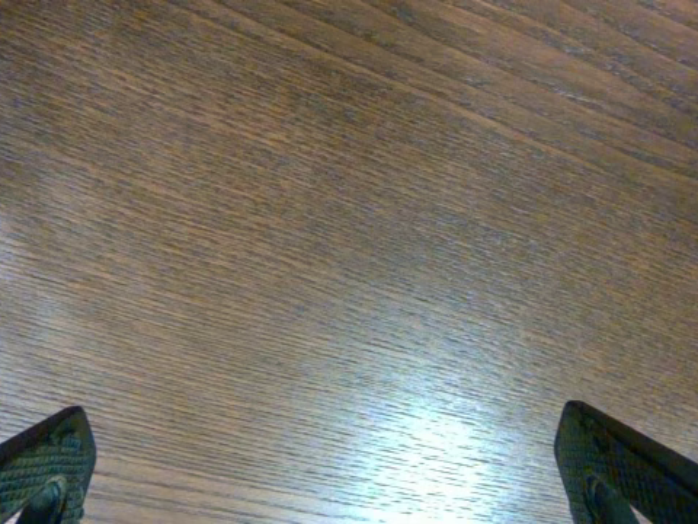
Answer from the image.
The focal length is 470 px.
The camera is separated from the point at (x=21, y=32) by 11.1 cm.
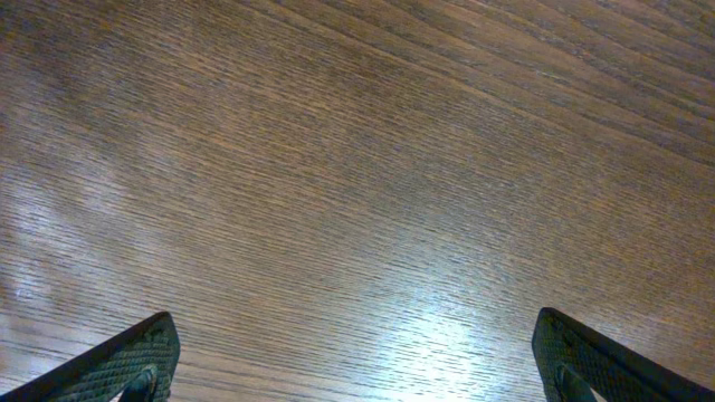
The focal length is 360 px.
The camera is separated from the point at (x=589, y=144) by 13.3 cm.
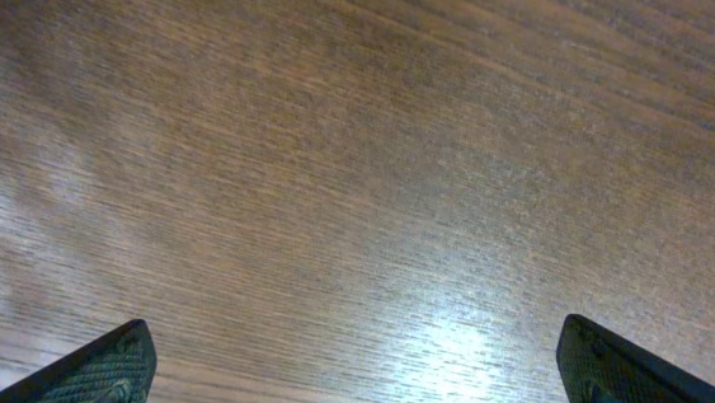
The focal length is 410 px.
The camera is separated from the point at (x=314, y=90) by 12.5 cm.
